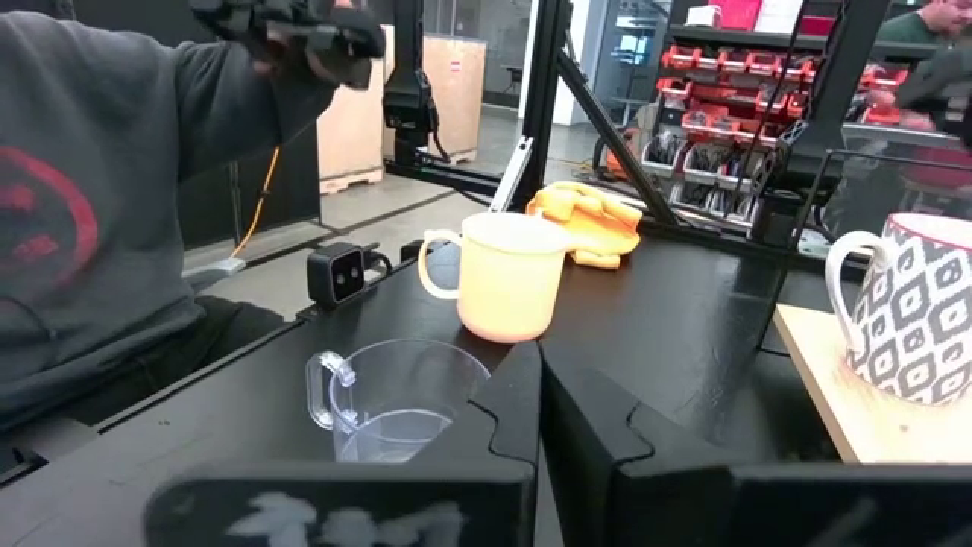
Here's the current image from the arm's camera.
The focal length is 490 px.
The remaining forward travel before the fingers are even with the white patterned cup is 17.3 cm.
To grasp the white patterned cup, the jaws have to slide right.
